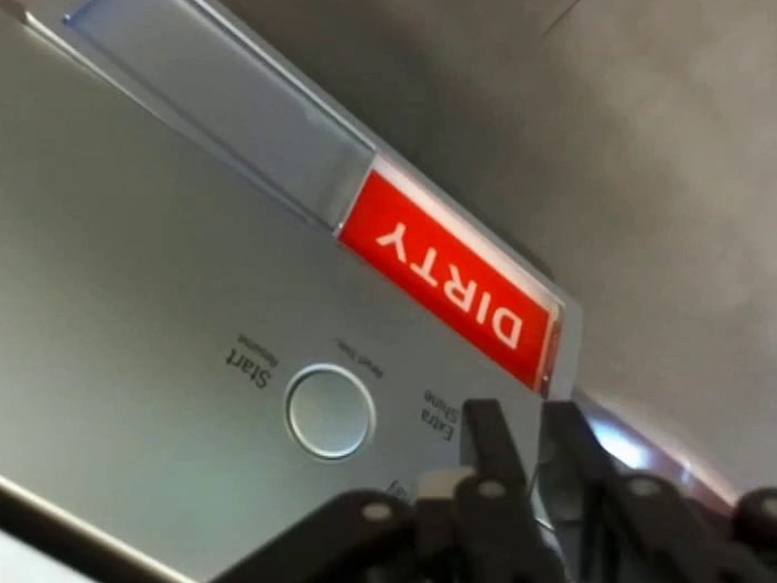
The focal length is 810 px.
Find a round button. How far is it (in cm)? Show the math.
Position in the image: (330, 411)
Edges: (293, 376), (362, 444)
Span in the image = sqrt((362 - 293)^2 + (444 - 376)^2) = 97 px
Actual span: about 2.3 cm
Distance from the camera = focal length * actual span / span in the image = 810 * 2.3 / 97 = 19.2 cm
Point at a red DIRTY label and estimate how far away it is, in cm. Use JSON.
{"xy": [448, 272], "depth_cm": 24.0}
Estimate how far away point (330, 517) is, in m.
0.119
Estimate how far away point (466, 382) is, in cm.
21.4
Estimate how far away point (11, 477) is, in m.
0.152
